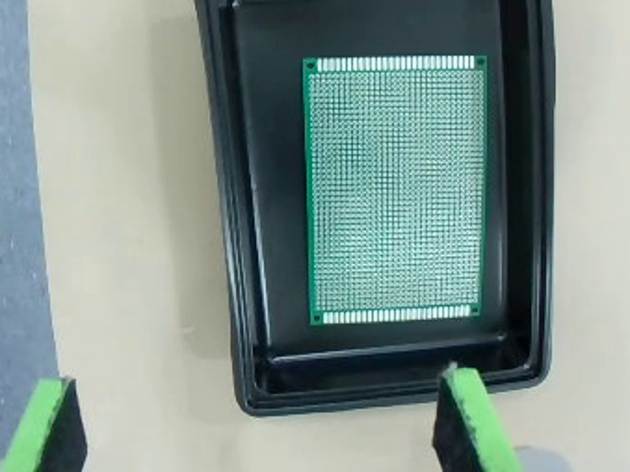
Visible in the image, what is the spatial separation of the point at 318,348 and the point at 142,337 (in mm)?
83

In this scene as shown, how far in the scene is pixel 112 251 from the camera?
29.3 centimetres

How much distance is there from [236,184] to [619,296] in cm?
19.7

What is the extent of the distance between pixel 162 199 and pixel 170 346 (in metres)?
0.07

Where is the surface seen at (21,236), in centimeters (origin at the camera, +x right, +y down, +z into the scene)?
(-54.7, 0.8, 117.1)

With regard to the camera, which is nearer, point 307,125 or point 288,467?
point 307,125

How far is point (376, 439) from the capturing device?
327 millimetres

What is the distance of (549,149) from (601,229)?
0.224 feet

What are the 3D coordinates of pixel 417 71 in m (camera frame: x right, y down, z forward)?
(0.044, -0.068, 0.273)

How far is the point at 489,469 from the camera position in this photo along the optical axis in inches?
4.28

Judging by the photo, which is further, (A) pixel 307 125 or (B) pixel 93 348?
(B) pixel 93 348

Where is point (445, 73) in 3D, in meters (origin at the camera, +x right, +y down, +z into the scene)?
(0.056, -0.068, 0.274)

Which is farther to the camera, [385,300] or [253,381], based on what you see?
[385,300]

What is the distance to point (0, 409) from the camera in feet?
4.20

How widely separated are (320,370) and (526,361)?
93 mm

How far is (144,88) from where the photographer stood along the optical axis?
27.2 centimetres

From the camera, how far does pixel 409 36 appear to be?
10.56 inches

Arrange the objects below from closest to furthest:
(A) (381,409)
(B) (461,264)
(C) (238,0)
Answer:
(C) (238,0)
(B) (461,264)
(A) (381,409)

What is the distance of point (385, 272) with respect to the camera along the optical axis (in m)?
0.30

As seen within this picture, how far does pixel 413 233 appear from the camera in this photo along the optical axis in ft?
0.96

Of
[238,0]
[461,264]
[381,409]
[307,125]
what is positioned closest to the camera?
[238,0]

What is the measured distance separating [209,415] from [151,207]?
0.354 ft

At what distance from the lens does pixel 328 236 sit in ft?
0.96
